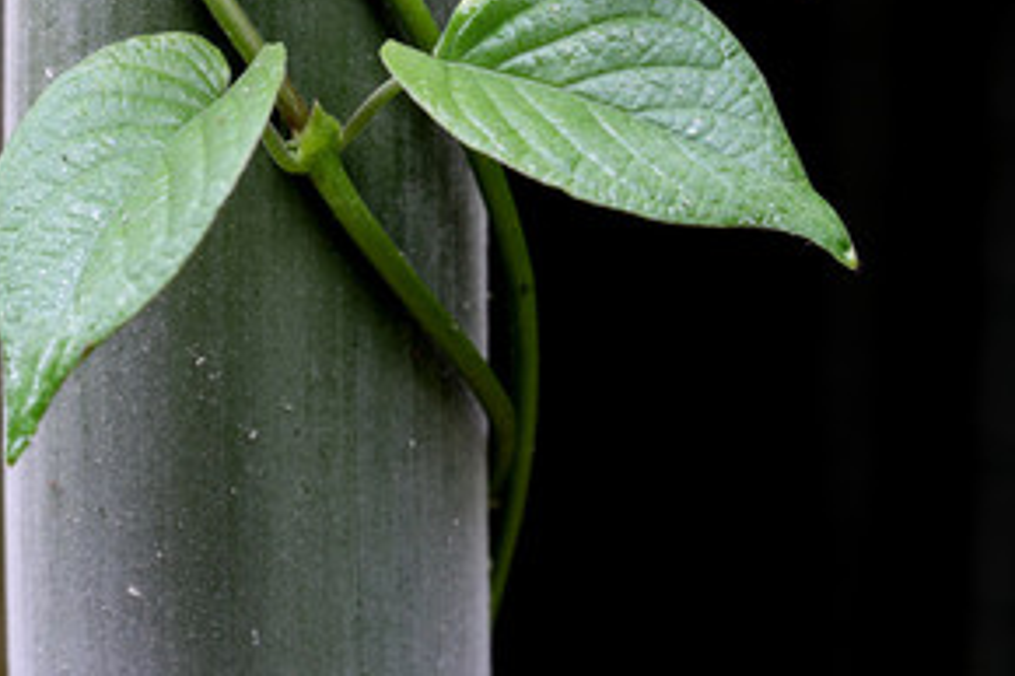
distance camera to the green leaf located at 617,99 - 446 mm
